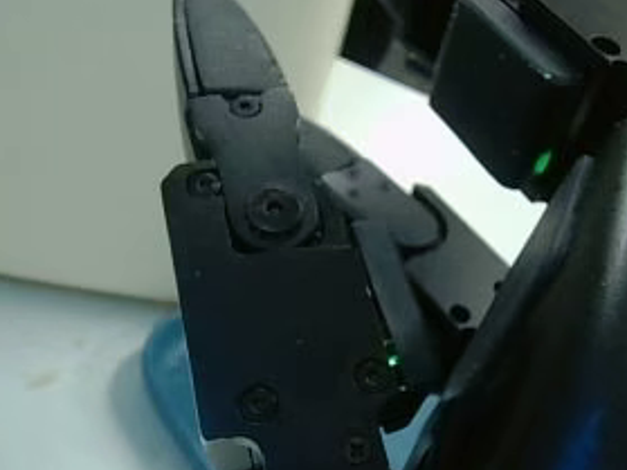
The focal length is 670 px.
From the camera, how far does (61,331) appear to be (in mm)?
254

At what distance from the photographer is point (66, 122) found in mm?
237

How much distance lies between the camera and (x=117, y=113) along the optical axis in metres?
0.236

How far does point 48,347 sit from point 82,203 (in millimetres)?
51

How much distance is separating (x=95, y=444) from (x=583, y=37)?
189 mm

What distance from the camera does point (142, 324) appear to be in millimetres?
265

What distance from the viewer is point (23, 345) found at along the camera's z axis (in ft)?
0.804

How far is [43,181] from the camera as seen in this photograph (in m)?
0.248

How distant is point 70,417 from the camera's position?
22.1 centimetres

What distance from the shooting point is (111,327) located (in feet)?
0.855

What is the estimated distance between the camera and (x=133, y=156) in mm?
243

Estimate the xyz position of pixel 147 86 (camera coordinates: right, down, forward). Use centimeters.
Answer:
(-5.2, -4.7, 23.1)

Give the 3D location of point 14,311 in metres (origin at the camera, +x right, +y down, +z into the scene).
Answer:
(-0.105, 0.028, 0.258)

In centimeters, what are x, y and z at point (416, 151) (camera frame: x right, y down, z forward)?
(7.9, -6.3, 51.0)
